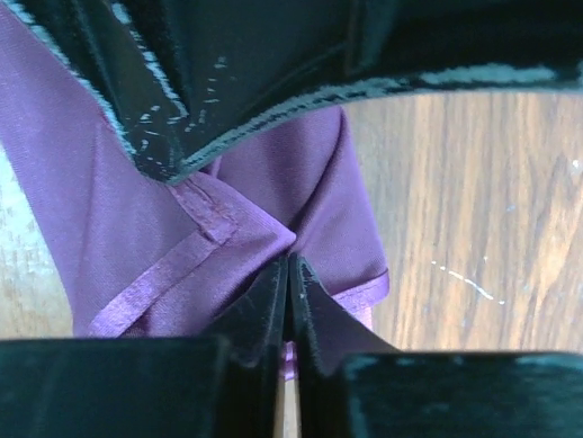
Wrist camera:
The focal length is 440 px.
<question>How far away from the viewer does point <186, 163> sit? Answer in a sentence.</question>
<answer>In this image, the depth of point <186, 163> is roughly 10.8 cm.</answer>
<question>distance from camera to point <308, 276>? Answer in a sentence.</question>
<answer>Along the camera's viewing axis, point <308, 276> is 12.1 cm out.</answer>
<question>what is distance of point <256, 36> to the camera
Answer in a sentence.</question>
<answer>Looking through the camera, point <256, 36> is about 6.8 cm away.</answer>
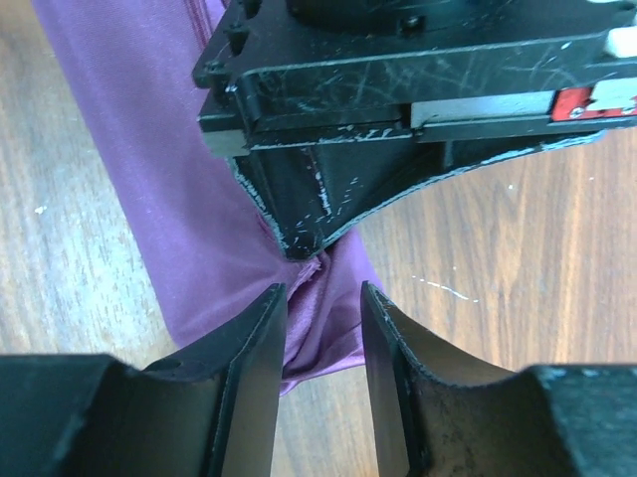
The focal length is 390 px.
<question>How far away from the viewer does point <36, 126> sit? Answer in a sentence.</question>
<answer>In this image, the depth of point <36, 126> is roughly 15.2 cm.</answer>
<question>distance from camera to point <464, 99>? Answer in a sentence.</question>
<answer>Along the camera's viewing axis, point <464, 99> is 8.2 cm out.</answer>
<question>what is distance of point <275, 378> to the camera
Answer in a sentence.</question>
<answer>Looking through the camera, point <275, 378> is about 11.8 cm away.</answer>
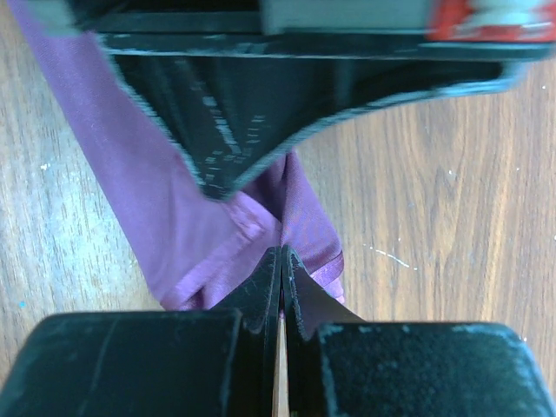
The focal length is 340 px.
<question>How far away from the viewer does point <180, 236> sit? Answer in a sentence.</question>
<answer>In this image, the depth of point <180, 236> is roughly 16.2 cm.</answer>
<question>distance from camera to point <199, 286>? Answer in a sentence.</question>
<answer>Along the camera's viewing axis, point <199, 286> is 16.2 cm out.</answer>
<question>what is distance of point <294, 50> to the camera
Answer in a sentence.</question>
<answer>Looking through the camera, point <294, 50> is about 6.7 cm away.</answer>
